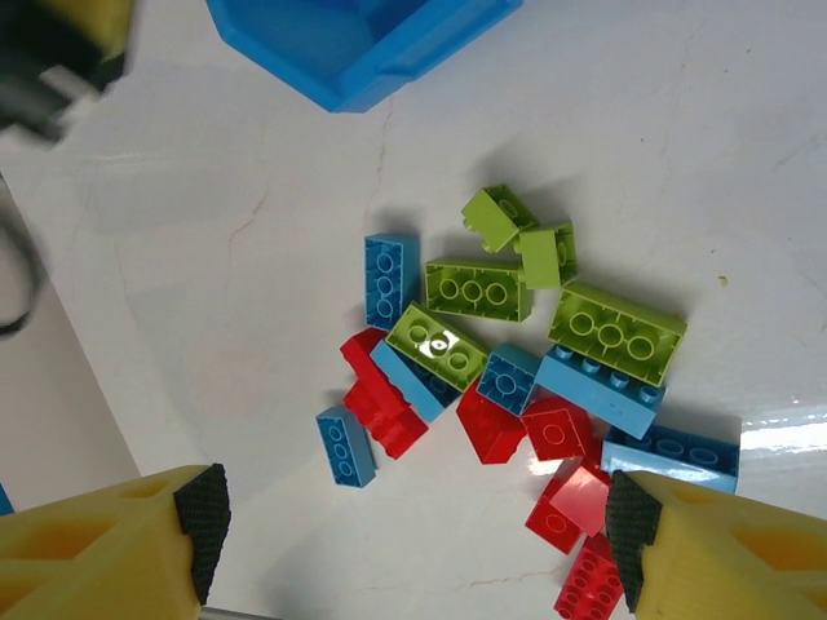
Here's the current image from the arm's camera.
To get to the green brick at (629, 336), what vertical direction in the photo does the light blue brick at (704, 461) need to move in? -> Up
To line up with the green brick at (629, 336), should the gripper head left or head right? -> Right
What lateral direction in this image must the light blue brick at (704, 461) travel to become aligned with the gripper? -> Left
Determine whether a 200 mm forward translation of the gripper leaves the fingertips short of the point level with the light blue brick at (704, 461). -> No
